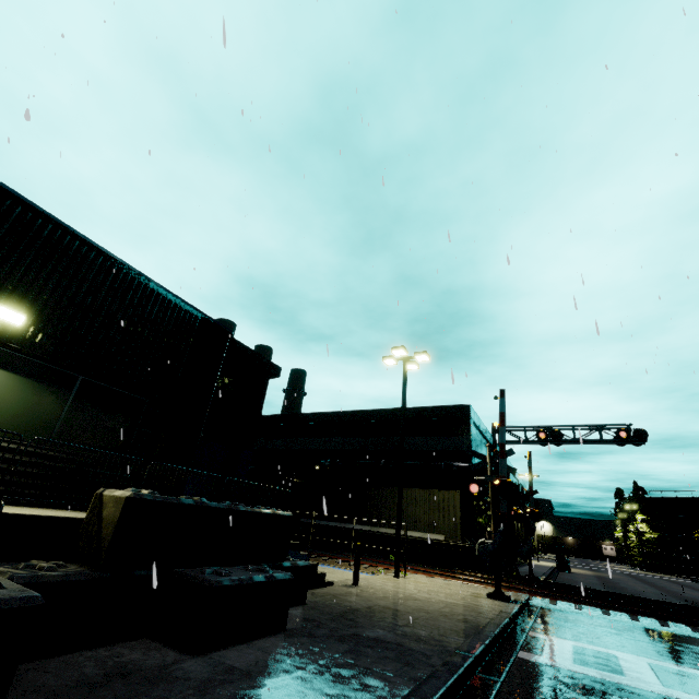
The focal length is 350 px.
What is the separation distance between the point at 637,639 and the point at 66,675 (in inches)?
531

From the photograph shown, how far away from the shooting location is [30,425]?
251 inches

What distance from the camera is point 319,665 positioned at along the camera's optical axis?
4.75 meters

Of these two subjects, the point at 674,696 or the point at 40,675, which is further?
the point at 674,696

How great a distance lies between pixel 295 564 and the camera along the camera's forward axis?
795 cm

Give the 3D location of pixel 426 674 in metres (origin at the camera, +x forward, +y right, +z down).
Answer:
(4.90, 1.08, 4.55)

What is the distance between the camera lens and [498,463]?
13.9 meters

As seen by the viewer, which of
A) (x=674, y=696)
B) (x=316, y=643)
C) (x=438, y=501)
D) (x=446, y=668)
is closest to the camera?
(x=446, y=668)

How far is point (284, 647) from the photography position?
5.27 metres

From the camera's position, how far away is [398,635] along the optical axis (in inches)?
258

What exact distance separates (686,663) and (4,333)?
51.9 feet

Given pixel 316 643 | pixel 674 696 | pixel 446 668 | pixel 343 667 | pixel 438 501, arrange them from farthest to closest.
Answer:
pixel 438 501 → pixel 674 696 → pixel 316 643 → pixel 446 668 → pixel 343 667

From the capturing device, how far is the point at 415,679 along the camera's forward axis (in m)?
4.68

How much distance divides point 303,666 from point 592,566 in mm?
73342

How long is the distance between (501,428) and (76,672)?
13.9 meters

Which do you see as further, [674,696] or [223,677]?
[674,696]

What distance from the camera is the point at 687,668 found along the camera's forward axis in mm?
7629

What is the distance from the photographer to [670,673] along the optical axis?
718 cm

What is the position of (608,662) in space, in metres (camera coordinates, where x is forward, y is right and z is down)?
(7.41, 5.50, 6.64)

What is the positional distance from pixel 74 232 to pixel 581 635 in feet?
51.9

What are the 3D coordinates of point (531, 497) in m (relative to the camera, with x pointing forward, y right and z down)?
(22.98, 11.96, 9.73)

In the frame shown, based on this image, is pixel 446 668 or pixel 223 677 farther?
pixel 446 668

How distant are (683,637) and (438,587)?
737cm
